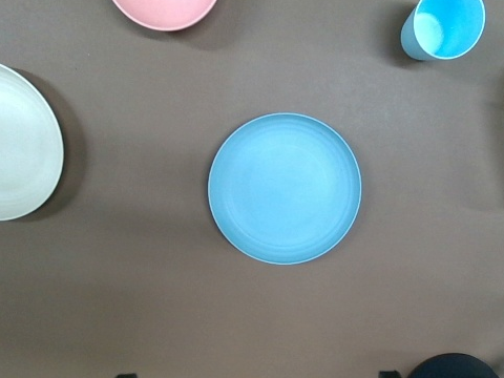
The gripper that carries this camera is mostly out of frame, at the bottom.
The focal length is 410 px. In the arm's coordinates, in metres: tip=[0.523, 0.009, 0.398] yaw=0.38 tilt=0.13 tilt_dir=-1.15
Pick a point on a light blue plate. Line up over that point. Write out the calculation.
Light blue plate: pixel (285, 188)
Going straight down, the gripper lands at: (274, 200)
Error right in the image: about 0.015 m
Error up in the image: about 0.017 m
Image right, in the arm's axes = (cos(yaw), sin(yaw)) = (cos(0.38), sin(0.38)) = (0.929, 0.371)
Image up, in the arm's axes = (-sin(yaw), cos(yaw)) = (-0.371, 0.929)
Move = error right * image right + error up * image up = 0.015 * (0.929, 0.371) + 0.017 * (-0.371, 0.929) = (0.008, 0.021) m
New position = tip + move = (0.523, 0.009) + (0.008, 0.021) = (0.531, 0.030) m
Distance to move = sqrt(0.008^2 + 0.021^2) = 0.022 m
Lined up to begin with (within 0.02 m)? 0.022 >= 0.02, so no
